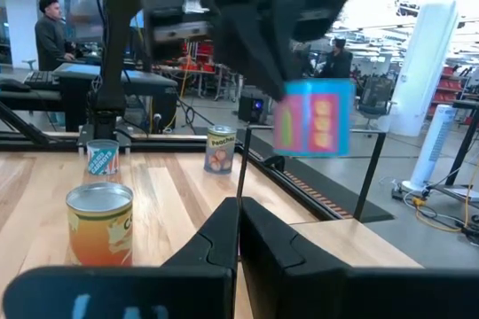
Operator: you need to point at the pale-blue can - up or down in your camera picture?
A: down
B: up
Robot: B
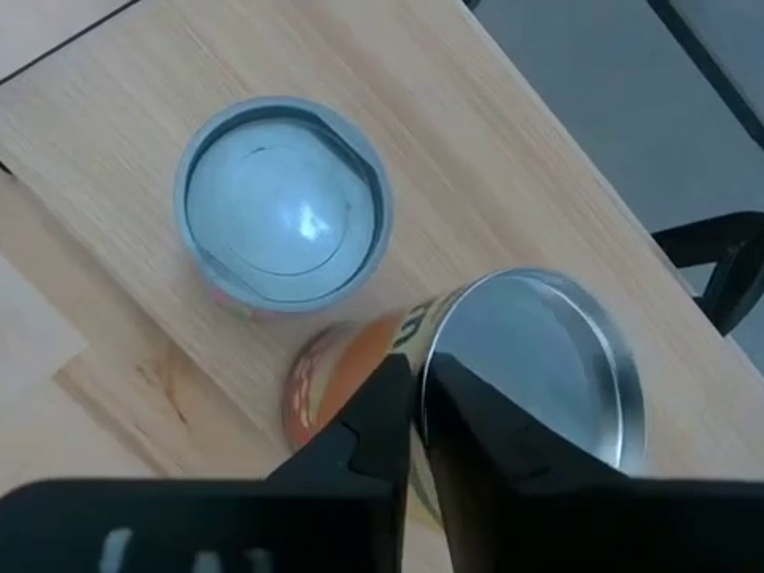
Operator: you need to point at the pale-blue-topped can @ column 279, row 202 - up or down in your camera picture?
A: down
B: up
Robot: B
